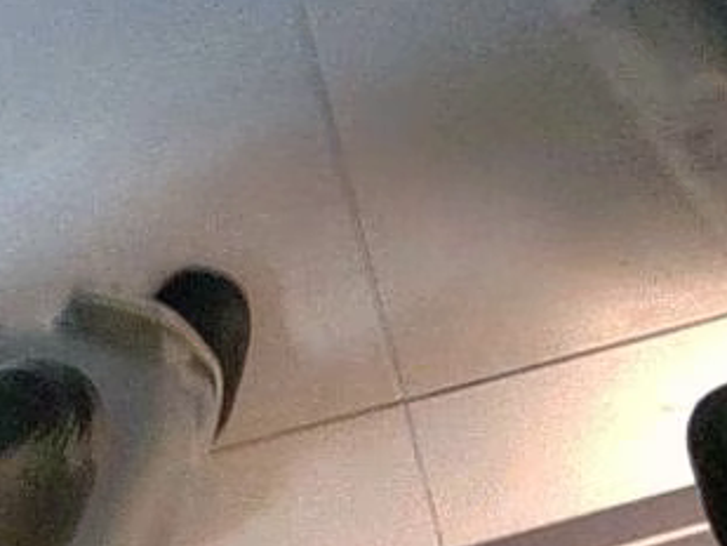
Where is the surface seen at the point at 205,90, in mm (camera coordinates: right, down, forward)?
(-104, -120, 630)

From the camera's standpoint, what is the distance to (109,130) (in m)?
0.625

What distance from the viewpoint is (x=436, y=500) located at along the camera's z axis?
2.107ft

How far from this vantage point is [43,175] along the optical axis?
2.036ft

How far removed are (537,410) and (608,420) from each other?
1.89 inches

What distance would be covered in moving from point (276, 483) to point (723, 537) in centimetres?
55.6

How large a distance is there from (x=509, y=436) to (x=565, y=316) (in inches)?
3.53

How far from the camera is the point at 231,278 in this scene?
635 millimetres

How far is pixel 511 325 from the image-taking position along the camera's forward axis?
0.649m

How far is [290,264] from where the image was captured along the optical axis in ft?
2.096

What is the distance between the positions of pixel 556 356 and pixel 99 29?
1.225ft

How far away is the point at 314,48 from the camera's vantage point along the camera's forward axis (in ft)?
2.085

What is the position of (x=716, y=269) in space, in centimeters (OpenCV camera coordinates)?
(24.0, -0.2, 66.1)

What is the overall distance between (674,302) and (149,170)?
0.364 metres

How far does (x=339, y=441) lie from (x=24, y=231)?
0.824 feet

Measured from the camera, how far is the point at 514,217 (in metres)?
0.650

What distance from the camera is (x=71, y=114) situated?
622mm

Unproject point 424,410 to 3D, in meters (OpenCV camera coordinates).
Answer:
(0.041, 0.093, 0.644)
